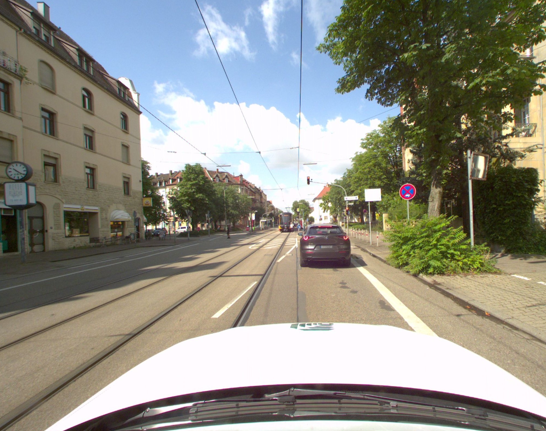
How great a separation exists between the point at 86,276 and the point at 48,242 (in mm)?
14610

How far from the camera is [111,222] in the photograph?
99.6ft

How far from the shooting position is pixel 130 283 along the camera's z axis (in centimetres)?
810

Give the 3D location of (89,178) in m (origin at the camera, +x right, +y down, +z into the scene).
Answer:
(-16.39, -3.23, 26.79)

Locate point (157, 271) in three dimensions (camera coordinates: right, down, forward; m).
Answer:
(-4.06, 2.01, 10.18)

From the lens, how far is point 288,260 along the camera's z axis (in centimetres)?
1123

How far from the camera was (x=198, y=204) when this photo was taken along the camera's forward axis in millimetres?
50729

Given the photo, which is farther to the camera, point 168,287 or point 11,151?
point 11,151

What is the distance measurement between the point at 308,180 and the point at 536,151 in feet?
62.9

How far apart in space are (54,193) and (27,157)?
9.65 ft

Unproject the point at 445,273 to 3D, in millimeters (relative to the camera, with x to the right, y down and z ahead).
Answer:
(4730, 1569, 6589)

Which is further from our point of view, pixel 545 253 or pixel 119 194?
pixel 119 194

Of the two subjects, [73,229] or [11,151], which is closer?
[11,151]

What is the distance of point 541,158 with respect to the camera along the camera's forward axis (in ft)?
42.1

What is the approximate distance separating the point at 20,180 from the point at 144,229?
61.9ft

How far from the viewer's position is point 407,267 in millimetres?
7737

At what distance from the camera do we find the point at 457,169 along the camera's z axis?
36.1 ft

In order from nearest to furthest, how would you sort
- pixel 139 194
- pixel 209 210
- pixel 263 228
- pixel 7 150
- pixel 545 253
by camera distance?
pixel 545 253 < pixel 7 150 < pixel 139 194 < pixel 209 210 < pixel 263 228

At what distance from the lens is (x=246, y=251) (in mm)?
15493

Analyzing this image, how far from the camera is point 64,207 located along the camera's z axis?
912 inches

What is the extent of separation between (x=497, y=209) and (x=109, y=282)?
1330 cm

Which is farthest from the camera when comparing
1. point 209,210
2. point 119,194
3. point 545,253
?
point 209,210

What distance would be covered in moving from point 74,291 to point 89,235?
72.2 ft
